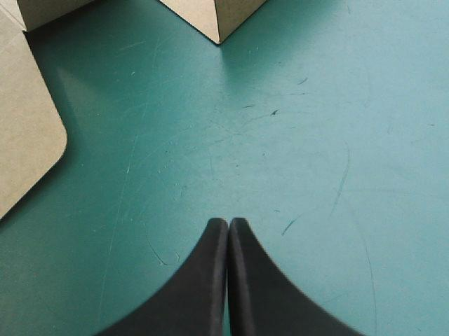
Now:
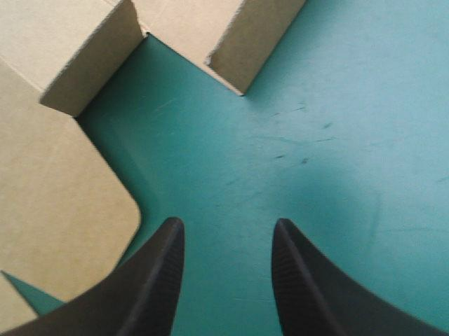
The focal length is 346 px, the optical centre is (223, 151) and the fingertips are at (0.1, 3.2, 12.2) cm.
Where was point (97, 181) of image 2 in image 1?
[26, 102]
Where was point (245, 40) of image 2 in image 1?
out of view
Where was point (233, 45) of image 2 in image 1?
out of view
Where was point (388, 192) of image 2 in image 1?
[359, 150]
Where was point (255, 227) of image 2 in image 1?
[205, 178]
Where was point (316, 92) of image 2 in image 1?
[296, 50]
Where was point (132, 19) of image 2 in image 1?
out of view
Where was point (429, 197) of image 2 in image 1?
[402, 157]
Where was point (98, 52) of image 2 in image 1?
out of view
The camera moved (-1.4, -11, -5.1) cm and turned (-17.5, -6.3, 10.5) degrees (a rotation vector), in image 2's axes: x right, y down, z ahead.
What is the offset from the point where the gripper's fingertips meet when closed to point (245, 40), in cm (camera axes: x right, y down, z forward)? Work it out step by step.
Match in image 1: out of view, so can't triangulate
Estimated depth ≈ 22.8 cm
Right of the camera = (x - centre x) * depth / focal length = (245 - 223) * 22.8 / 346 = 1.4 cm
Down from the camera = (y - centre y) * depth / focal length = (40 - 151) * 22.8 / 346 = -7.3 cm
Offset = (right, down, depth) - fingertips = (1.4, -7.3, 22.8) - (0.1, 3.2, 12.2) = (1.3, -10.5, 10.6) cm
Would closing now pinch that exact spot? no
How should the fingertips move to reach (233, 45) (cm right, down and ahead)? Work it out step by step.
Match in image 1: out of view, so can't triangulate
Estimated depth ≈ 21.8 cm
Right of the camera = (x - centre x) * depth / focal length = (233 - 223) * 21.8 / 346 = 0.6 cm
Down from the camera = (y - centre y) * depth / focal length = (45 - 151) * 21.8 / 346 = -6.7 cm
Offset = (right, down, depth) - fingertips = (0.6, -6.7, 21.8) - (0.1, 3.2, 12.2) = (0.5, -9.9, 9.6) cm
Would closing now pinch that exact spot? no
